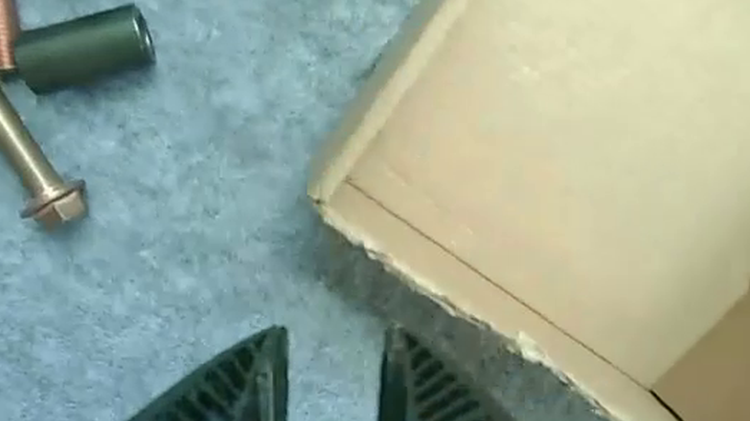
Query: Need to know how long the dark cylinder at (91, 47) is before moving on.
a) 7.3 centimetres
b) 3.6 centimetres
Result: b
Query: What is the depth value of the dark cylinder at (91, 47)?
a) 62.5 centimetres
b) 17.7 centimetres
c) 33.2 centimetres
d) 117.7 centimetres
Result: b
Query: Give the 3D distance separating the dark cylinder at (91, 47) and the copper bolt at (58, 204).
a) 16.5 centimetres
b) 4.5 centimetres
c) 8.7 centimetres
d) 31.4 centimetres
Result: b
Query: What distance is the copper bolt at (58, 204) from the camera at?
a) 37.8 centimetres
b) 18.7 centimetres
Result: b
